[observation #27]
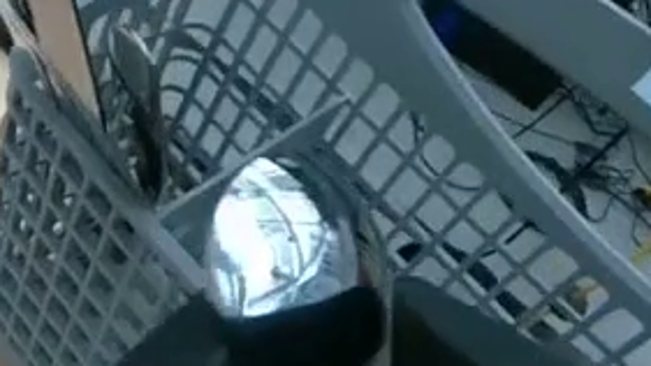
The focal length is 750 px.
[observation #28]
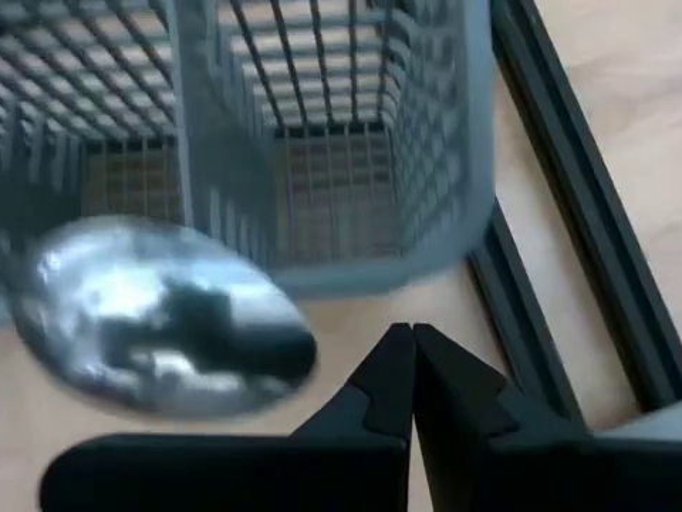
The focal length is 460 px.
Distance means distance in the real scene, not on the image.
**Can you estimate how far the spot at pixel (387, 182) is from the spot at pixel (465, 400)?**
My estimate is 16.7 cm.

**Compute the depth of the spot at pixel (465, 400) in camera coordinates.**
6.7 cm, roughly.

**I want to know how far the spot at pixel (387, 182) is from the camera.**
Approximately 22.4 cm.

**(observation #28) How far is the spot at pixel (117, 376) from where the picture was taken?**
The camera is 9.0 cm from the spot at pixel (117, 376).

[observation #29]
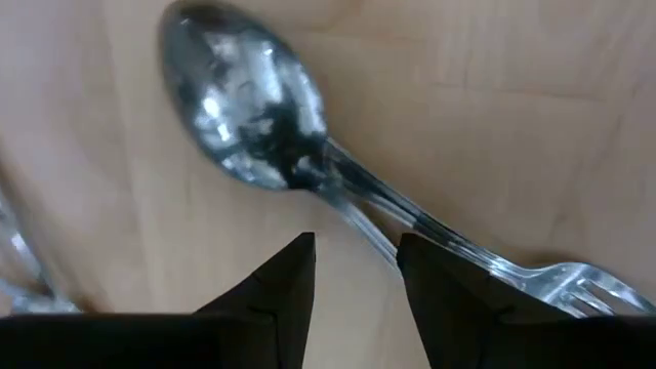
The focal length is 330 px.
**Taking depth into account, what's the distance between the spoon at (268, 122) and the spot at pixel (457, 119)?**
approx 5.3 cm

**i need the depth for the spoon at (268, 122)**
The spoon at (268, 122) sits about 9.3 cm away.

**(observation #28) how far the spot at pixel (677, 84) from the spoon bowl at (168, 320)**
Approximately 26.8 cm.

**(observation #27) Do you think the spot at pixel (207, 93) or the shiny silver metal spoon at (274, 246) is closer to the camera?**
That would be the shiny silver metal spoon at (274, 246).

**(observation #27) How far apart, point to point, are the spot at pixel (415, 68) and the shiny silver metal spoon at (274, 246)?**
That's roughly 13.5 cm.

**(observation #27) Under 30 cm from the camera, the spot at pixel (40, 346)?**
yes

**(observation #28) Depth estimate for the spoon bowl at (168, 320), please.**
9.0 cm.

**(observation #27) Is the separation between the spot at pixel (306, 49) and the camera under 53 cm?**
yes

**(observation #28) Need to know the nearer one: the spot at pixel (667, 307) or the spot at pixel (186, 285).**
The spot at pixel (186, 285) is nearer the lens.

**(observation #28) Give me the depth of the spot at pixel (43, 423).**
The spot at pixel (43, 423) sits about 21.8 cm away.

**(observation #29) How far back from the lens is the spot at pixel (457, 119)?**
Close to 9.1 cm.

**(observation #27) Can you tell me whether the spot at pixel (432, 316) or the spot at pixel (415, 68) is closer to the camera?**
That's the spot at pixel (432, 316).

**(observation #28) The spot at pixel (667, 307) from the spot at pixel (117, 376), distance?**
Best guess: 23.4 cm.

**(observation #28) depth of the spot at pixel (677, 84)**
Maybe 22.6 cm.

